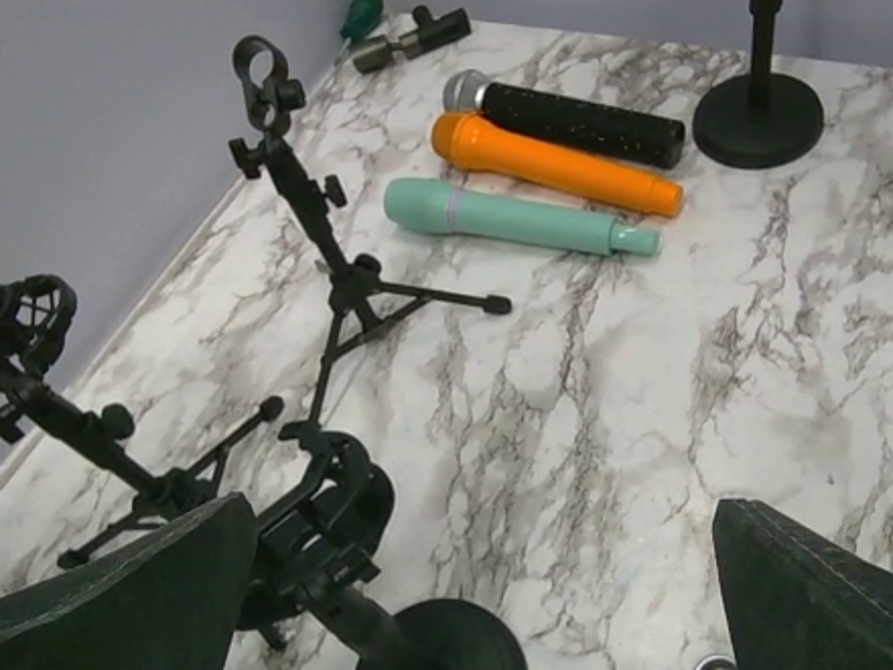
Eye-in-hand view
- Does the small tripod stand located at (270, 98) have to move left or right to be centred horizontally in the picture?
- right
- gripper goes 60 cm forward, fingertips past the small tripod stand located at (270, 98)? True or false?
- true
